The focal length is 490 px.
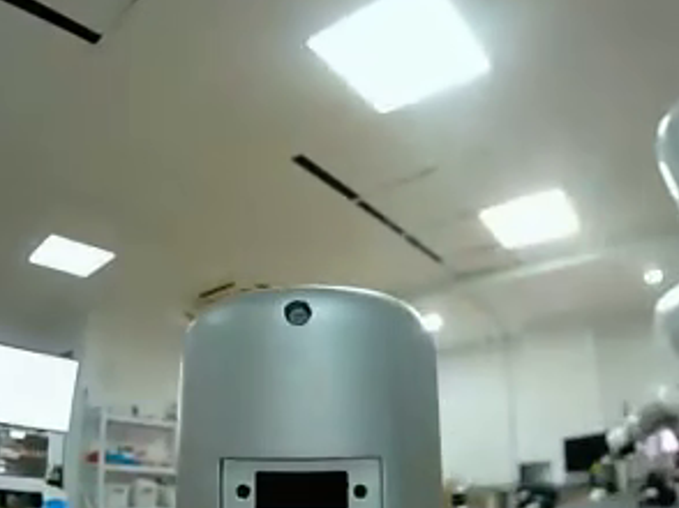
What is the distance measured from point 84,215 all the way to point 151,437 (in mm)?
2740

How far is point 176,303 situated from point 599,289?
4.141 m

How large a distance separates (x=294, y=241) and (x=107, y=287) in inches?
75.35

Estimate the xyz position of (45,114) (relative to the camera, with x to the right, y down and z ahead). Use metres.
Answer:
(-1.515, -0.807, 2.179)

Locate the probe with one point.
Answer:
(306, 465)

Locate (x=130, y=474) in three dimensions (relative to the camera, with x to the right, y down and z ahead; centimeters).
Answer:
(-208.6, 212.2, 416.9)

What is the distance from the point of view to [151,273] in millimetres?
3990

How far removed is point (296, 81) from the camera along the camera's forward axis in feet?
7.355

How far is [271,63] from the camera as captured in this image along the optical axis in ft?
6.968

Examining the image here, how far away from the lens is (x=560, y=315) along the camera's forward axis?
16.019ft

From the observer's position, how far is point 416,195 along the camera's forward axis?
3.149 m

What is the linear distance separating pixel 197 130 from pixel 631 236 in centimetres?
332.1

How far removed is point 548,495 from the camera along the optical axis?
3936 millimetres

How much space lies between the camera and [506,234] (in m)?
3.500

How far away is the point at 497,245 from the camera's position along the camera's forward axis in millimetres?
3782

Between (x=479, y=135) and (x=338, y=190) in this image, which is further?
(x=338, y=190)

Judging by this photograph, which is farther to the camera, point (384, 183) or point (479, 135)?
point (384, 183)

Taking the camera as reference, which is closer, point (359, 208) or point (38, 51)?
point (38, 51)
